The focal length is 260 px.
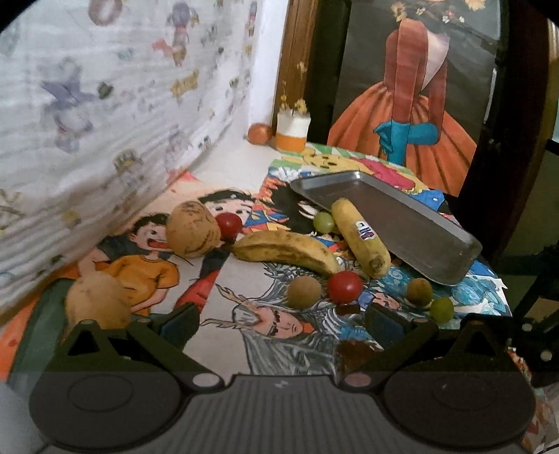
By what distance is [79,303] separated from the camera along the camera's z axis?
12.2 cm

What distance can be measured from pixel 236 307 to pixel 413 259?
23.0cm

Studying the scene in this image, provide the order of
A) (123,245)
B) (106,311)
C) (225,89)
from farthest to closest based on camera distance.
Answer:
(225,89), (123,245), (106,311)

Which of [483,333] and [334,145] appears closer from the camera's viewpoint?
[483,333]

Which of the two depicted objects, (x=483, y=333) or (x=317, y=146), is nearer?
(x=483, y=333)

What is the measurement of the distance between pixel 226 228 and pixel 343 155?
1.650ft

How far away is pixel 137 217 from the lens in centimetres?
27.4

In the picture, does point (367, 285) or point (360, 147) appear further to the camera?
point (360, 147)

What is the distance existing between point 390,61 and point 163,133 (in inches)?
32.70

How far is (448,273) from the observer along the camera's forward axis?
0.906ft

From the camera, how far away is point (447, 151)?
2.650 feet

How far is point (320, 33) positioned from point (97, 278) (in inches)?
37.44

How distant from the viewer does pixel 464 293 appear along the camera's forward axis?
251mm

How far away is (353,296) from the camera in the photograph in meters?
0.21

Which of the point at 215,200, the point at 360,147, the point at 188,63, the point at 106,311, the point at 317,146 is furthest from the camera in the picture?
the point at 360,147

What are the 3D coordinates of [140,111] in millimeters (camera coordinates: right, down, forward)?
(-140, -130, 205)

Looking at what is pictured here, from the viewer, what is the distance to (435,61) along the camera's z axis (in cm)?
63.4

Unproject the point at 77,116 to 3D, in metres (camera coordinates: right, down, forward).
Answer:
(-0.155, -0.095, 0.133)

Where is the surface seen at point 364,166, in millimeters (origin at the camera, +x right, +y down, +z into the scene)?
(211, -193, 616)

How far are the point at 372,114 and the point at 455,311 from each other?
2.610 feet

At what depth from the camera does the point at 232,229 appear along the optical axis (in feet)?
0.88

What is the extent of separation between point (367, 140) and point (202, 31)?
2.462 feet

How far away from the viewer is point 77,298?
12.3 cm
